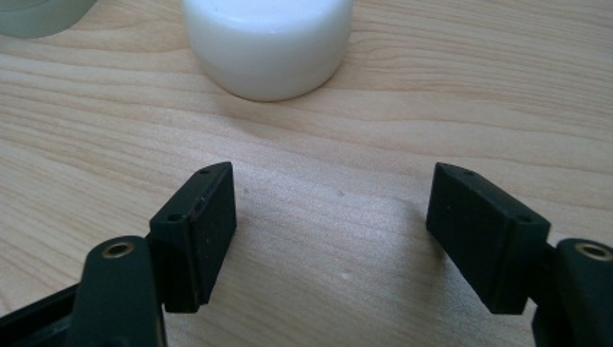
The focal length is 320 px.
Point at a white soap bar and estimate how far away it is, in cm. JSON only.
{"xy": [266, 44], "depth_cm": 10.5}
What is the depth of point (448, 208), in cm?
8.2
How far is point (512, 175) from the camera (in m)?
0.117
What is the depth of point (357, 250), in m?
0.104
